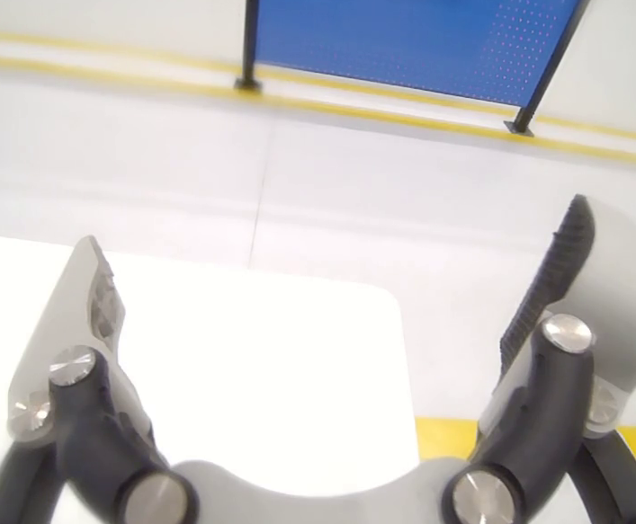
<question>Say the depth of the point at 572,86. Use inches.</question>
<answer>Maybe 82.5 in.</answer>
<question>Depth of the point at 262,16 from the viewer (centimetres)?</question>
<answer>187.1 cm from the camera.</answer>
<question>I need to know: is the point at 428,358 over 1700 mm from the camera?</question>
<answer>Nope.</answer>
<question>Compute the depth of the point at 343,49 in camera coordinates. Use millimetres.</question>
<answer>About 1976 mm from the camera.</answer>
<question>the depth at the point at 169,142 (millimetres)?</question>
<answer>Approximately 1663 mm.</answer>
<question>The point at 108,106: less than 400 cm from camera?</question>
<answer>Yep.</answer>
